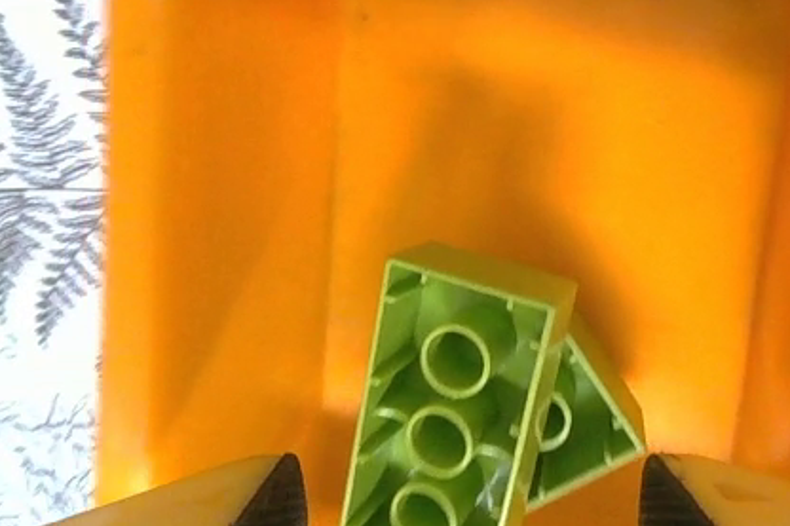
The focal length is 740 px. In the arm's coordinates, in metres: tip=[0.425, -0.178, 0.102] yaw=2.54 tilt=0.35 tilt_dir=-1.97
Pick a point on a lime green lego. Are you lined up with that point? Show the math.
Lime green lego: pixel (471, 327)
Where the gripper would land: (486, 389)
Offset right in the image: about -0.002 m
Offset up in the image: about 0.012 m
Image right, in the arm's axes = (cos(yaw), sin(yaw)) = (cos(2.54), sin(2.54)) = (-0.824, 0.566)
Image up, in the arm's axes = (-sin(yaw), cos(yaw)) = (-0.566, -0.824)
Move = offset right * image right + offset up * image up = -0.002 * (-0.824, 0.566) + 0.012 * (-0.566, -0.824) = (-0.005, -0.011) m
New position = tip + move = (0.425, -0.178) + (-0.005, -0.011) = (0.420, -0.189) m
Length of the move = sqrt((-0.005)^2 + (-0.011)^2) = 0.012 m
Lined up (within 0.02 m)? 0.012 < 0.02, so yes
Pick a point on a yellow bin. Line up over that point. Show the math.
Yellow bin: pixel (682, 37)
Where the gripper would land: (486, 389)
Offset right in the image: about 0.041 m
Offset up in the image: about 0.066 m
Image right, in the arm's axes = (cos(yaw), sin(yaw)) = (cos(2.54), sin(2.54)) = (-0.824, 0.566)
Image up, in the arm's axes = (-sin(yaw), cos(yaw)) = (-0.566, -0.824)
Move = offset right * image right + offset up * image up = 0.041 * (-0.824, 0.566) + 0.066 * (-0.566, -0.824) = (-0.071, -0.031) m
New position = tip + move = (0.425, -0.178) + (-0.071, -0.031) = (0.354, -0.209) m
Length of the move = sqrt((-0.071)^2 + (-0.031)^2) = 0.077 m
Already lined up (within 0.02 m)? 0.077 >= 0.02, so no
